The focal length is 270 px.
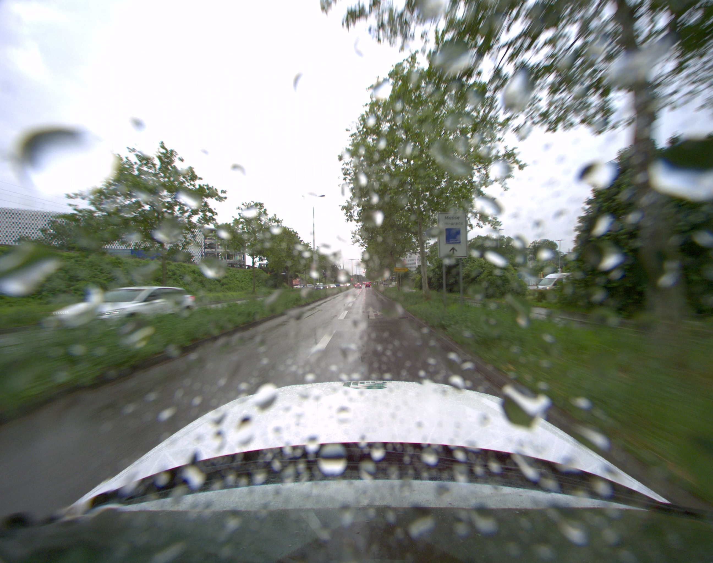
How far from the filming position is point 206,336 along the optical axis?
692 centimetres

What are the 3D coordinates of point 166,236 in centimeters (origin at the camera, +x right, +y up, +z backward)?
(-1372, 303, -1879)

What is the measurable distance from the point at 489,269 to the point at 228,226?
1074 inches

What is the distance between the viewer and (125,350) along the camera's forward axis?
455 cm

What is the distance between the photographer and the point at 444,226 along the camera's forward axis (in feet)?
32.9

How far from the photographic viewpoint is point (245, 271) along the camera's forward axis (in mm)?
70212

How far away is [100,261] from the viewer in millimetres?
32365

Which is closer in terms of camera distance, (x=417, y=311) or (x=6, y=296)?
(x=417, y=311)

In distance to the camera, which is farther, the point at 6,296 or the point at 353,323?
the point at 6,296

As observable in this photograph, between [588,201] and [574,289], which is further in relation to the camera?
[574,289]

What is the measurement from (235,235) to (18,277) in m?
17.0

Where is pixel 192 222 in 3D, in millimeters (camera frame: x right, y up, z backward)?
(-13031, 4384, -20591)

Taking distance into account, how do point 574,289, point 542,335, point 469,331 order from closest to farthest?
point 469,331
point 542,335
point 574,289

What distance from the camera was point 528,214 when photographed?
9179mm

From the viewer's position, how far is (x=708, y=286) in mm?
8883

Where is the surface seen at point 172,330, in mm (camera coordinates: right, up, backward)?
(-4253, -1131, -6009)

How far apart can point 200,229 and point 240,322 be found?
54.6 ft

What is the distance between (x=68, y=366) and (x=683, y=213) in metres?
16.0

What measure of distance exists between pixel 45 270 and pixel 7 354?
102 ft

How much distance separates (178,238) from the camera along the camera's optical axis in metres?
20.6

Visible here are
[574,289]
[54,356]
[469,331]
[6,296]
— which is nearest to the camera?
[54,356]

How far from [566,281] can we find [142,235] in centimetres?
2597

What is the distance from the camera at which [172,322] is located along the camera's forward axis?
5.99 m
